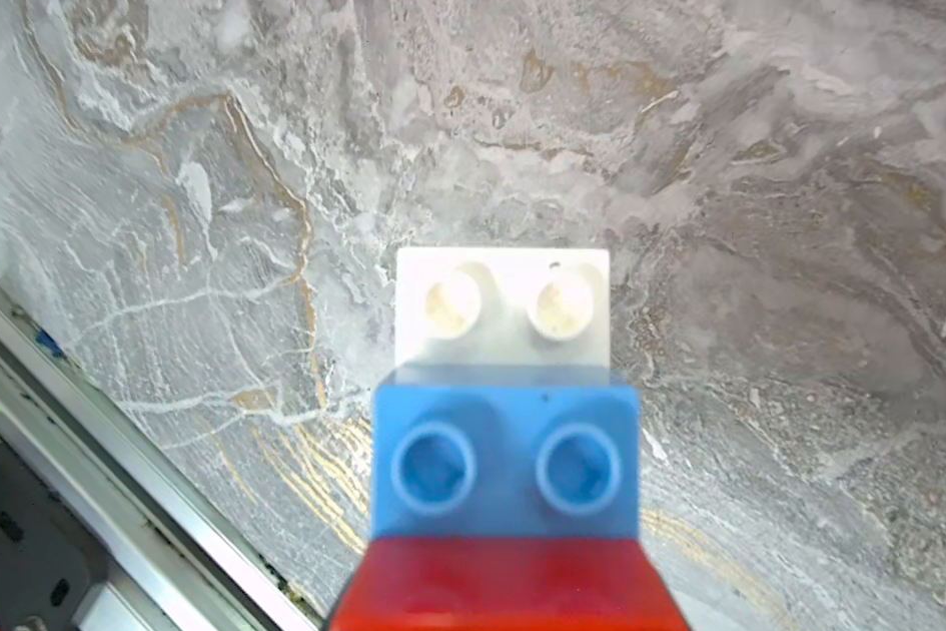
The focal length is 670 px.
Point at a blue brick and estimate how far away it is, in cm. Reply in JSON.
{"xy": [503, 451], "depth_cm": 7.5}
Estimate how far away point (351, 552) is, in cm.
25.8
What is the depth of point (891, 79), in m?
0.244
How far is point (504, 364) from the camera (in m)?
0.086
